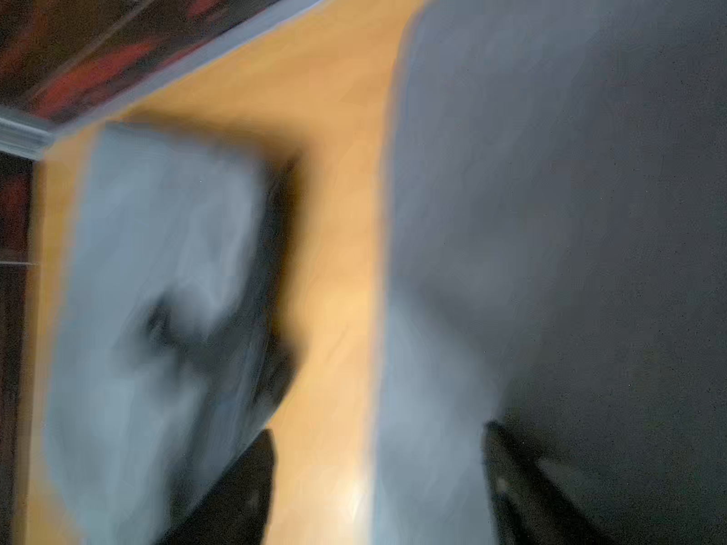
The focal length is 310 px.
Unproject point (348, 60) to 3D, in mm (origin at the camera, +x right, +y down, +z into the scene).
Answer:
(-10, -132, 204)

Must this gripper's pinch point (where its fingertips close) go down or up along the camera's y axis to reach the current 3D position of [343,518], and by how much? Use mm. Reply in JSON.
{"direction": "down", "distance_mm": 93}

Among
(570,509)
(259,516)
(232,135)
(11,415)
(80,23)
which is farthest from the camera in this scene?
(11,415)

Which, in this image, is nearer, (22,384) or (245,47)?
(245,47)

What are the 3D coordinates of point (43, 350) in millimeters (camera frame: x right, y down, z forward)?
(-498, 114, 478)

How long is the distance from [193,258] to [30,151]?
1.916 ft

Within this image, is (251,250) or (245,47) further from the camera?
(245,47)

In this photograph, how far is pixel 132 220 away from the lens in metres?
0.253

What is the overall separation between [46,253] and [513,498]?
0.686 m

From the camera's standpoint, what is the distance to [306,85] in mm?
221

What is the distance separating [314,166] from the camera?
0.691 feet

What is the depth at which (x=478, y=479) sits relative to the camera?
0.140 metres

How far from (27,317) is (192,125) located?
0.518 metres

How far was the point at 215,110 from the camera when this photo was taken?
10.73 inches

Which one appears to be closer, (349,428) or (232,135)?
(349,428)

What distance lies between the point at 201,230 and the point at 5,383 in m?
0.619

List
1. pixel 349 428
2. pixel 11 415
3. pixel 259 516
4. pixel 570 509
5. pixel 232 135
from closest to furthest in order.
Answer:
pixel 570 509 < pixel 259 516 < pixel 349 428 < pixel 232 135 < pixel 11 415

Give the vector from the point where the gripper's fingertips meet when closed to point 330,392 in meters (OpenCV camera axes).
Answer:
(-0.023, 0.022, 0.103)

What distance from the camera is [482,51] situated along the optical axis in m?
0.138

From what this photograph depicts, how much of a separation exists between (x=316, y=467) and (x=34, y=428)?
575 mm

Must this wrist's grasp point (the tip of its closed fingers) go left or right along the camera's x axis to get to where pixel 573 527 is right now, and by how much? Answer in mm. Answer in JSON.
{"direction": "right", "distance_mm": 40}

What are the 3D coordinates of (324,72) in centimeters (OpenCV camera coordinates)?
(-2.8, -13.1, 21.4)

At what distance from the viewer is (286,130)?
0.227 m

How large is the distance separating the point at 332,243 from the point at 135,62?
35.1cm

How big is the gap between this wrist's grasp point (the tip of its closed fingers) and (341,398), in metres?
0.103

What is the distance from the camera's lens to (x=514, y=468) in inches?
2.96

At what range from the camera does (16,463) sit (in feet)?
1.718
